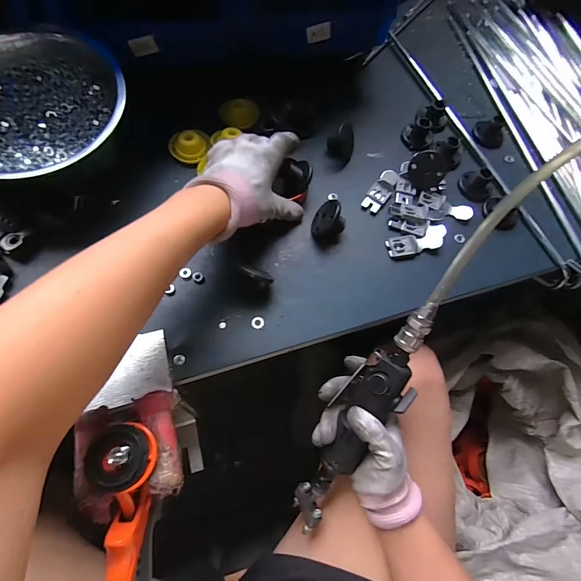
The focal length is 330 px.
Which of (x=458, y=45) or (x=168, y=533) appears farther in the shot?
(x=168, y=533)

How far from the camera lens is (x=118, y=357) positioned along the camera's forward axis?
233mm

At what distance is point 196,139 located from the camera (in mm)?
398

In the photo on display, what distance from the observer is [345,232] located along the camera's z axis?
0.390 meters

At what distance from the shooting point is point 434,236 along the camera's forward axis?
0.390 metres

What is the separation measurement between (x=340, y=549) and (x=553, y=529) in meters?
0.307

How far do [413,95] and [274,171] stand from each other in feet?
0.997

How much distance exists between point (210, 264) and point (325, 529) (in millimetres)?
325

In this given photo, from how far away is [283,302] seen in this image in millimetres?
347

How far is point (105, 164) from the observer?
37.6 centimetres

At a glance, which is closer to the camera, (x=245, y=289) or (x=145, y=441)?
(x=145, y=441)

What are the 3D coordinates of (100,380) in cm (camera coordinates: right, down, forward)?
(-12.7, 6.0, 22.1)

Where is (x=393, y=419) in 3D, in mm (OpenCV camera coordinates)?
(105, 132, 337)

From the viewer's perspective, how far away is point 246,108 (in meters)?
0.431

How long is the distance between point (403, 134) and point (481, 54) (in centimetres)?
24.1

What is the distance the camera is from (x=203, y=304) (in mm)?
339

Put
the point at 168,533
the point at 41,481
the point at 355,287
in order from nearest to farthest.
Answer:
the point at 41,481 < the point at 355,287 < the point at 168,533

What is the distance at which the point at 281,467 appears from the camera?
0.752 m

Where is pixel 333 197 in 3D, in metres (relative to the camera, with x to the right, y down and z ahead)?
(0.053, -0.114, 0.406)

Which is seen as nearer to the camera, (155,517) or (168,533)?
(155,517)

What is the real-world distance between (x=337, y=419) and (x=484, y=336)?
342 millimetres

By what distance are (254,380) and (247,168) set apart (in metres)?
0.583

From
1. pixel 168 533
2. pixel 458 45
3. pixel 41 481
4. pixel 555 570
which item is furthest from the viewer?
pixel 168 533
